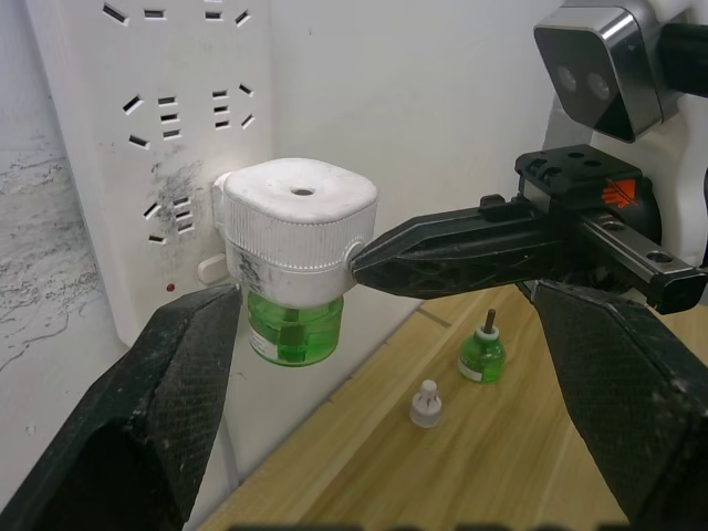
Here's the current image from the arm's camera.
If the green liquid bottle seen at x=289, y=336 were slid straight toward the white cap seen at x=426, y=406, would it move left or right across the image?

right

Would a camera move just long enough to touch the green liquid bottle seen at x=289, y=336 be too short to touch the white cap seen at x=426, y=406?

yes

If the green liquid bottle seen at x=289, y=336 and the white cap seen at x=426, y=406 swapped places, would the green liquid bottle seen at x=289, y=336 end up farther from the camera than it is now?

yes

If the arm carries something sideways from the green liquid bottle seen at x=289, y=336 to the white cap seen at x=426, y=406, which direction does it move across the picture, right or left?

right

